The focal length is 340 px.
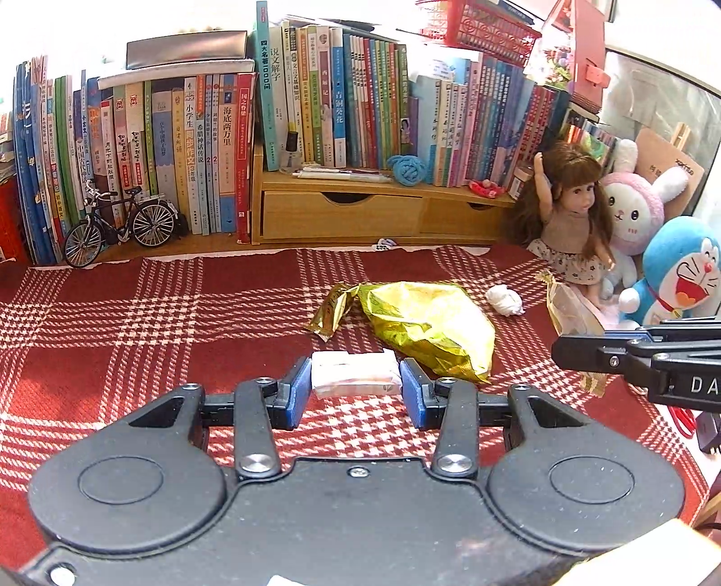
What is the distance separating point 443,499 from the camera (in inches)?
1.95

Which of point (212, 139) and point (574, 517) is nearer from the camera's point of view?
point (574, 517)

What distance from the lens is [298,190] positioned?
16.92 inches

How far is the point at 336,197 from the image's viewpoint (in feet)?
1.504

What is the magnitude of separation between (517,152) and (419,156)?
20.3 centimetres

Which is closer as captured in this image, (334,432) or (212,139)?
(334,432)

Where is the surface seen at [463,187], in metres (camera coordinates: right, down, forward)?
(0.178, -0.162, 0.532)

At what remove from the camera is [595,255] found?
488mm

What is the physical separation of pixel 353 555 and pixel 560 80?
0.719 m

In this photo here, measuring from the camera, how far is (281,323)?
340 mm

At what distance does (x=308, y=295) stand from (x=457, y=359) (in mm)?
180

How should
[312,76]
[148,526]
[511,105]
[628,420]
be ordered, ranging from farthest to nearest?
1. [511,105]
2. [312,76]
3. [628,420]
4. [148,526]

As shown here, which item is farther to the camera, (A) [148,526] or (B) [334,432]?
(B) [334,432]

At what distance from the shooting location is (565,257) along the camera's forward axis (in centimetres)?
51.2

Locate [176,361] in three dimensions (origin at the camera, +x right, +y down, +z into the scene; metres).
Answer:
(-0.166, 0.071, 0.272)

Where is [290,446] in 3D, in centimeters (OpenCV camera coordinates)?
(-5.2, 12.7, 23.7)

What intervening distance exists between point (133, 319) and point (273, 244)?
0.226 m

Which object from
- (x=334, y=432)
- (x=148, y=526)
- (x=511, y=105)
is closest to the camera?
(x=148, y=526)

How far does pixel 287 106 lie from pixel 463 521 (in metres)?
0.481

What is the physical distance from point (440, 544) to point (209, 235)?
19.29 inches

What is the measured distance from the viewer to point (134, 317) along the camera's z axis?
0.982 ft

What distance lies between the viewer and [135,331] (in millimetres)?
284

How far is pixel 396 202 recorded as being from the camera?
480 mm
